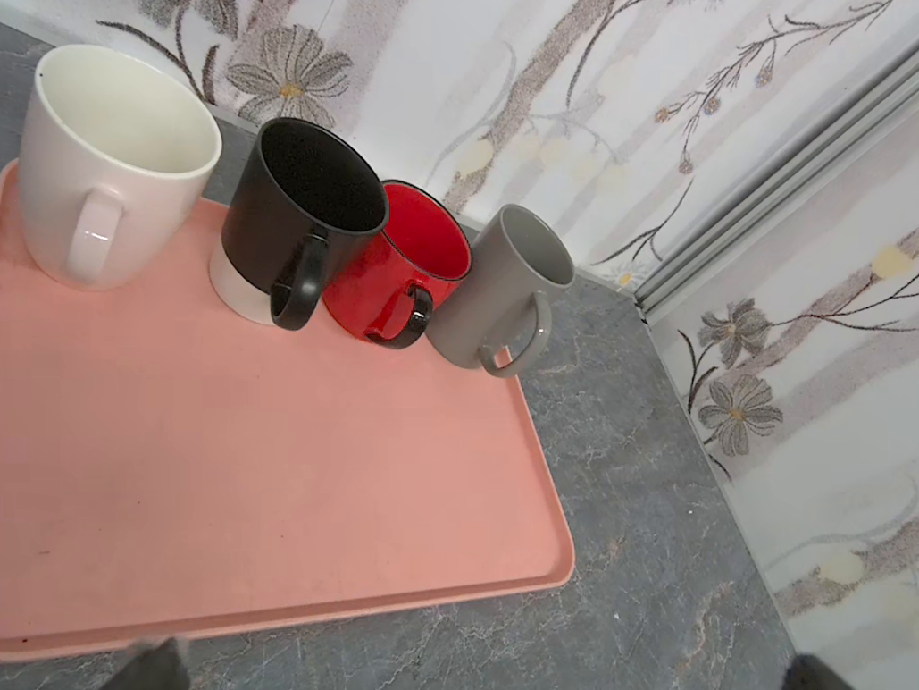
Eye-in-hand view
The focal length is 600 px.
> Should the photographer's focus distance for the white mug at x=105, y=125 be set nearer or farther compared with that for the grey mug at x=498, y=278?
nearer
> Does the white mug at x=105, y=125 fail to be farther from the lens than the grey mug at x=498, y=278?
yes
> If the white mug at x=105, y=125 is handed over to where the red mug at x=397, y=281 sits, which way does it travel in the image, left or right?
right
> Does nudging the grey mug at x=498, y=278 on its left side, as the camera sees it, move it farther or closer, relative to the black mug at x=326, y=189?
farther
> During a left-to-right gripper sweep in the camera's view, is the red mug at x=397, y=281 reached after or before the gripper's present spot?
before
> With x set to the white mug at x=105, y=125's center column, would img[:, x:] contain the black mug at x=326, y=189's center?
yes
